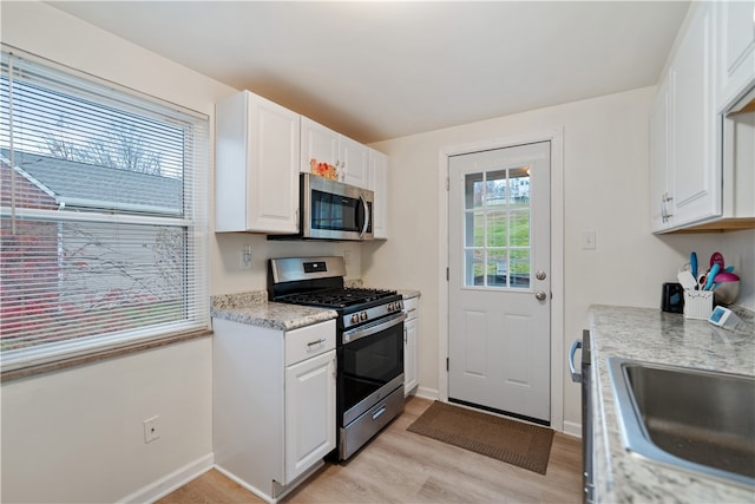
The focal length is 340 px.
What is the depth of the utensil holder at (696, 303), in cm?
172.9
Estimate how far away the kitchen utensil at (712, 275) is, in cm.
169.0
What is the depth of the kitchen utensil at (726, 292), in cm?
176.1
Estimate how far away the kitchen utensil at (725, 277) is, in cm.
164.9
